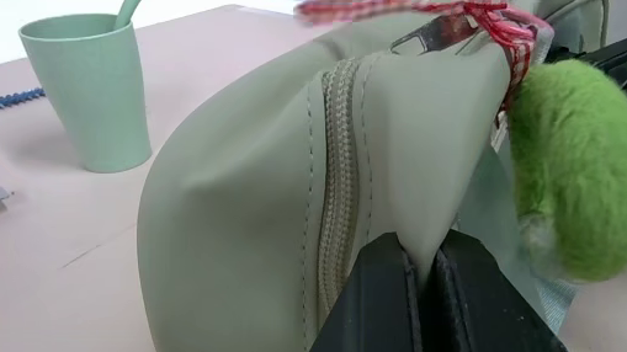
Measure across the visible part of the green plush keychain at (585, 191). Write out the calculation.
Actual size: about 5.1 cm
Endpoints: (573, 60), (594, 280)
Size in the image = sqrt((594 - 573)^2 + (280 - 60)^2) = 221 px
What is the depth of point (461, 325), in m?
0.066
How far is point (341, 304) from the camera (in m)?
0.069
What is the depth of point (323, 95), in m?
0.107
